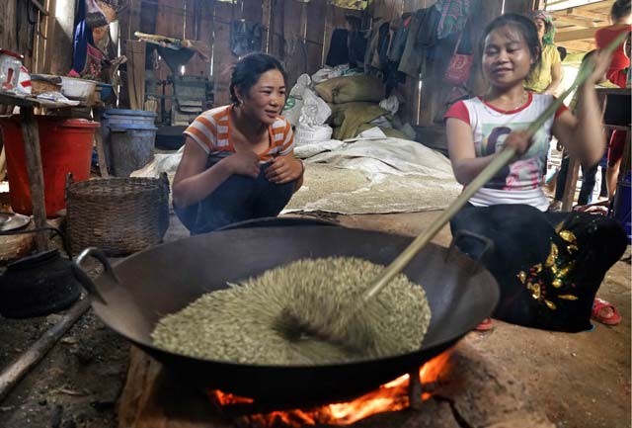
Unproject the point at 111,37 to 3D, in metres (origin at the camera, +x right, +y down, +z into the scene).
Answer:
(-2.74, -2.36, 6.23)

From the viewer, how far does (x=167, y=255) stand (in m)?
1.19

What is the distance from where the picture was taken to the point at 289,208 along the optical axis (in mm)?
3215

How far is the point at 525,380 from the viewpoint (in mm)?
1497

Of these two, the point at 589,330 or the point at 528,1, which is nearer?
the point at 589,330

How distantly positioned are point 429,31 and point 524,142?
502 cm

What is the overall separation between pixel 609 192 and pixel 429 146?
2589 mm

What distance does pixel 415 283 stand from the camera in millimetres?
1282

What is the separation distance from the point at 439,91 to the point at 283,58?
272cm

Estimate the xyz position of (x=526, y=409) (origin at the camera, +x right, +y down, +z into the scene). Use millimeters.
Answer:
(457, 424, 1011)

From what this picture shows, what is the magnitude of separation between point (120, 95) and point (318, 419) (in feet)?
21.4

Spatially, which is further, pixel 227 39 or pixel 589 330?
pixel 227 39

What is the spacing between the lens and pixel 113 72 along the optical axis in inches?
221

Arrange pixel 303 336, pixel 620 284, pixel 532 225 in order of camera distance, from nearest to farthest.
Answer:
pixel 303 336 → pixel 532 225 → pixel 620 284

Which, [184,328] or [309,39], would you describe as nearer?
[184,328]

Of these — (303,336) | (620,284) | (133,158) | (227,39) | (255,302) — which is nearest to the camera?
(303,336)

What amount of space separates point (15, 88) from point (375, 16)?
637 centimetres

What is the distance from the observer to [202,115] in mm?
2018

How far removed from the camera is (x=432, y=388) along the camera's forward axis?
1.06 metres

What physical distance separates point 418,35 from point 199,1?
10.8 feet

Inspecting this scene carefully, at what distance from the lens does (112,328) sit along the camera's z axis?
0.78m

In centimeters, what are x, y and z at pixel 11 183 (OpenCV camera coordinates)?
(-186, -19, 285)

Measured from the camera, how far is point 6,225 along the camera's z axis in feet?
7.69
